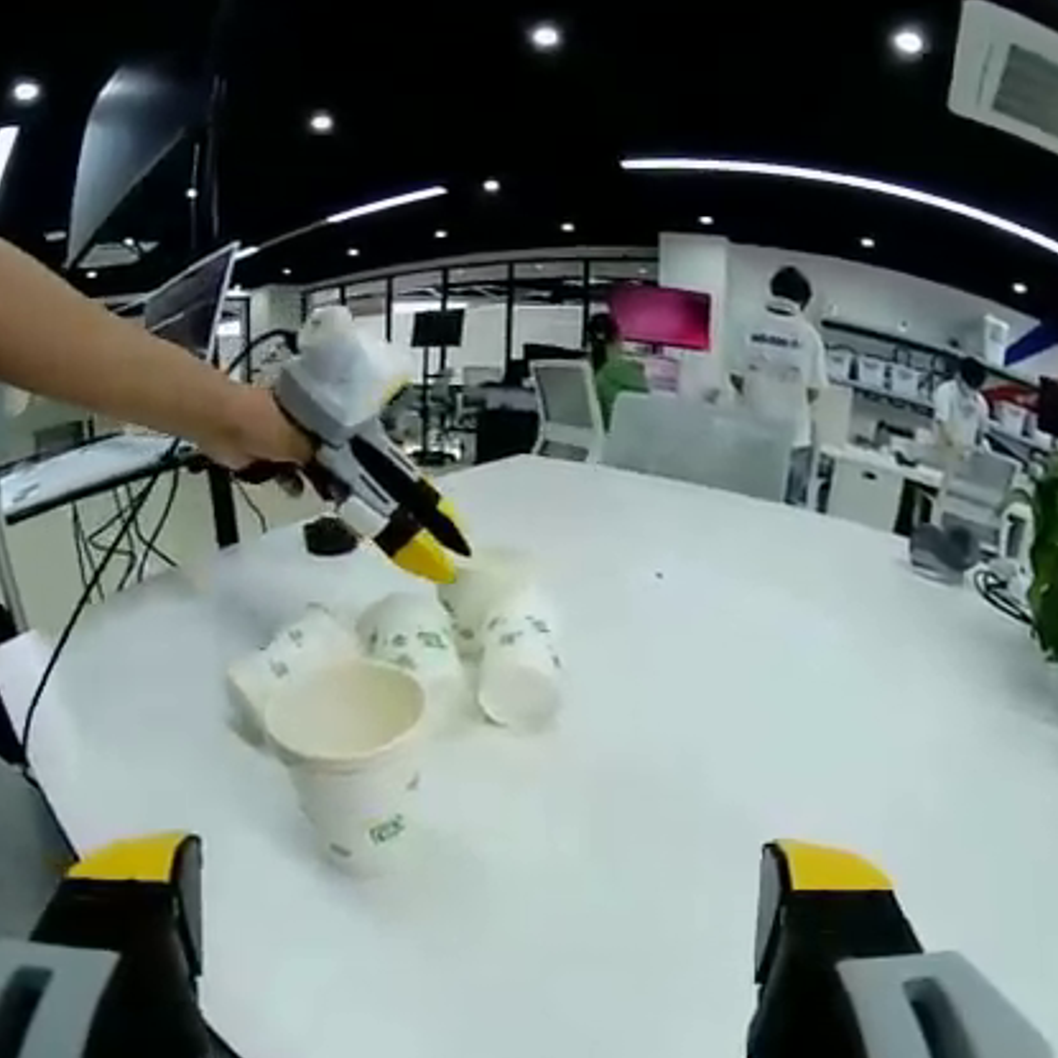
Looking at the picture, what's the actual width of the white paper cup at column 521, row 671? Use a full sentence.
The white paper cup at column 521, row 671 is roughly 0.050 metres across.
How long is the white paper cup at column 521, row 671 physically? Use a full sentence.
From one end to the other, the white paper cup at column 521, row 671 is roughly 0.097 metres.
